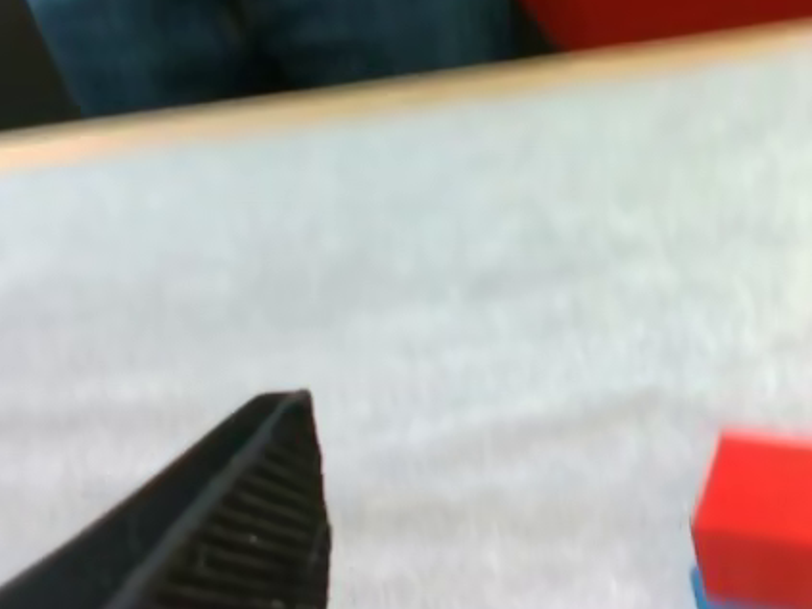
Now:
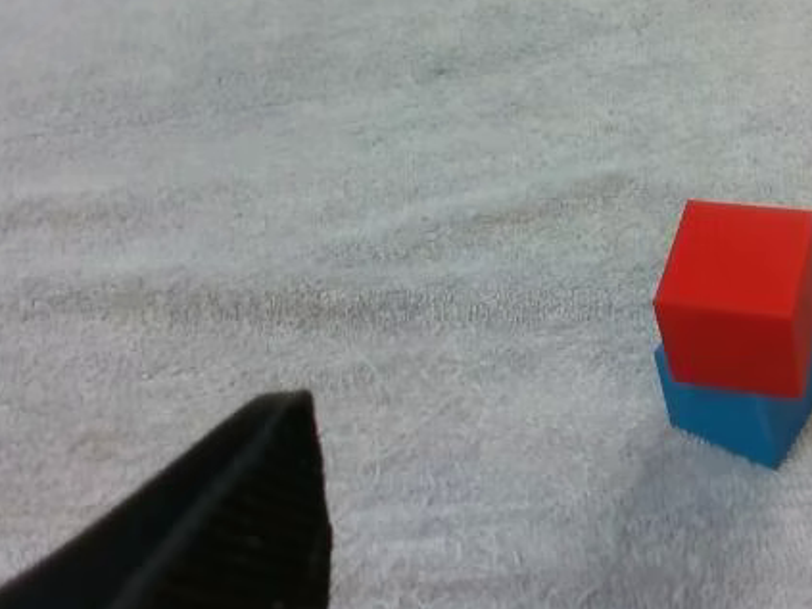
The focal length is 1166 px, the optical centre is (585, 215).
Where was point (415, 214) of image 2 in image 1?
[458, 424]
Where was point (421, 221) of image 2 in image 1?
[463, 432]
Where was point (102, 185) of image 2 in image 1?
[160, 390]
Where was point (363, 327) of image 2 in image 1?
[405, 537]
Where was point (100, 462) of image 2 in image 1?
out of view
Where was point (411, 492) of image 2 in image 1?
out of view
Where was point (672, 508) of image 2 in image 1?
out of view
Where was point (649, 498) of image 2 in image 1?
out of view
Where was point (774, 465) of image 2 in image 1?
out of view
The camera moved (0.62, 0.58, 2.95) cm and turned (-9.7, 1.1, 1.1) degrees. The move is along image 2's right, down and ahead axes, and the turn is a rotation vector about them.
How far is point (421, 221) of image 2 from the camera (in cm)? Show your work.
In image 1: (463, 432)
Lens distortion: small
With the camera's turn undone = (463, 432) rotated by (9.7, -1.1, -1.1) degrees = (445, 235)
Parallax in x = 445 - 421 = 24 px
Pixels from centre = 445 - 585 = -140 px
Depth = (focal length · move right - pixels from centre · move ahead) / parallax = (1166 · 0.62 - (-140) · 2.95) / 24 = (722.92 - (-413)) / 24 = 1135.92 / 24 = 47.3 cm
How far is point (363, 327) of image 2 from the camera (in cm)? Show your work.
In image 1: (405, 537)
Lens distortion: small
With the camera's turn undone = (405, 537) rotated by (9.7, -1.1, -1.1) degrees = (392, 336)
Parallax in x = 392 - 363 = 29 px
Pixels from centre = 392 - 585 = -193 px
Depth = (focal length · move right - pixels from centre · move ahead) / parallax = (1166 · 0.62 - (-193) · 2.95) / 29 = (722.92 - (-569.35)) / 29 = 1292.27 / 29 = 44.6 cm
